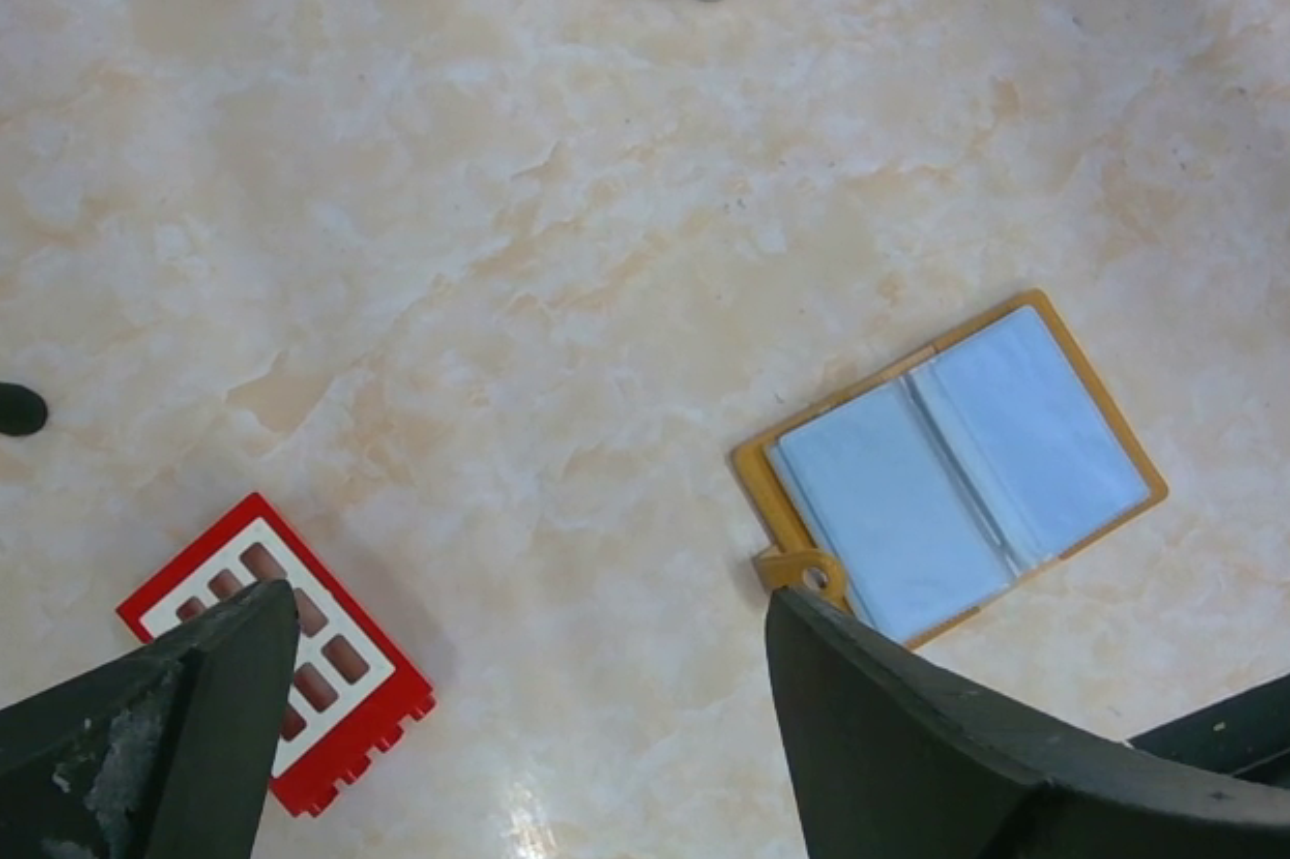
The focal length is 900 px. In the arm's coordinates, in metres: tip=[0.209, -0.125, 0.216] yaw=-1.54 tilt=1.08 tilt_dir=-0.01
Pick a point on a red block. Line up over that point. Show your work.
Red block: pixel (363, 715)
Where the gripper would land: (486, 655)
Offset right in the image ≈ -0.043 m
Offset up in the image ≈ -0.022 m
Image right, in the arm's axes = (cos(yaw), sin(yaw)) = (cos(-1.54), sin(-1.54)) = (0.031, -1.000)
Image up, in the arm's axes = (-sin(yaw), cos(yaw)) = (1.000, 0.031)
Move = offset right * image right + offset up * image up = -0.043 * (0.031, -1.000) + (-0.022) * (1.000, 0.031) = (-0.023, 0.042) m
Goal = tip + move = (0.209, -0.125) + (-0.023, 0.042) = (0.186, -0.083) m
Length of the move = sqrt((-0.023)^2 + 0.042^2) = 0.048 m
Already lined up (within 0.02 m)? 0.048 >= 0.02, so no
